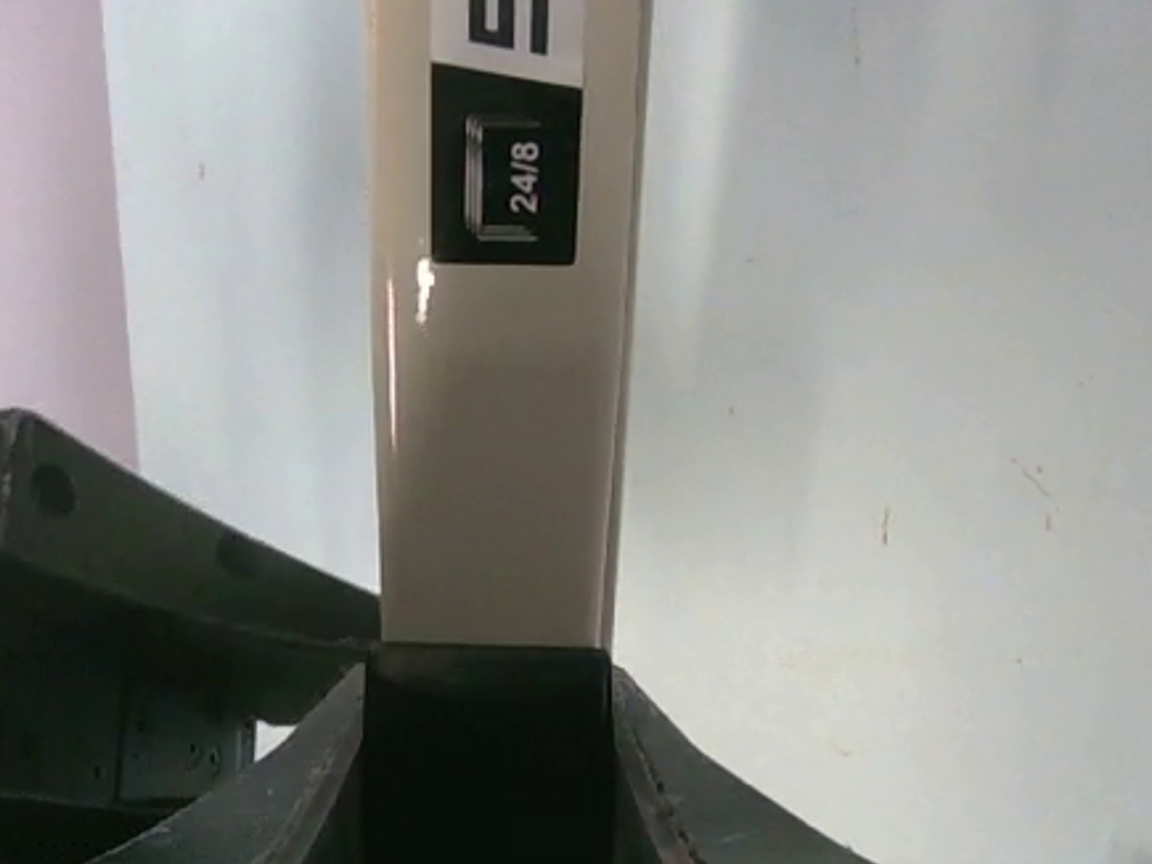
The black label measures 1.5 centimeters across.
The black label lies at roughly 10.7 centimeters from the camera.
